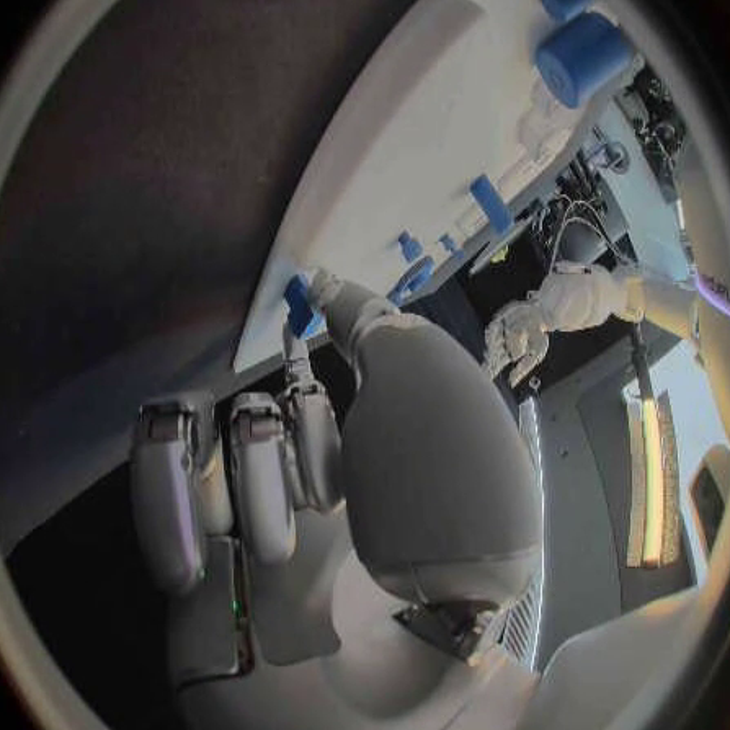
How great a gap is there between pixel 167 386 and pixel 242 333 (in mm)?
63

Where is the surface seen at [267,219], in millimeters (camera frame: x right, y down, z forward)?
(-42, -51, 82)

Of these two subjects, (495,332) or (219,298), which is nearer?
(219,298)

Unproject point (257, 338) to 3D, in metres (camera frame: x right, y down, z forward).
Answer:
(-0.081, -0.016, 0.153)

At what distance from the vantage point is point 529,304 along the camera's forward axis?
1.111ft

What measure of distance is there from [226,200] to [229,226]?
1.1cm

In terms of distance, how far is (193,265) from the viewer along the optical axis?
70 mm

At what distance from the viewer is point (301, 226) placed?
0.09 m

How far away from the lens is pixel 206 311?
0.10 meters

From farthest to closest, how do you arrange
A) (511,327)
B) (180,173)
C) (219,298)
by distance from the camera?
(511,327) → (219,298) → (180,173)

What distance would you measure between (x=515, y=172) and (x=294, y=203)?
10.51 inches

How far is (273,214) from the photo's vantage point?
8.2cm

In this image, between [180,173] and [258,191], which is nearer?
[180,173]

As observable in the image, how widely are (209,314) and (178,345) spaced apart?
0.97 inches

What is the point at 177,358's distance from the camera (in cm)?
10.3

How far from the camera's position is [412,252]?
0.440ft

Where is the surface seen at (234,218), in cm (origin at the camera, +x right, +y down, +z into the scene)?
(-5.0, -4.6, 6.9)

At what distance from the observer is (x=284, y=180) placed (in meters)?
0.07

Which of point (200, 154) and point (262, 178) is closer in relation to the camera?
point (200, 154)

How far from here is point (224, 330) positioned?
0.12m

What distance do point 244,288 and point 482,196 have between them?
16.6 centimetres

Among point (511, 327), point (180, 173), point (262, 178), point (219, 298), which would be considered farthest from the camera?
point (511, 327)

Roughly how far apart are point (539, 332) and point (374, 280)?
1.023ft
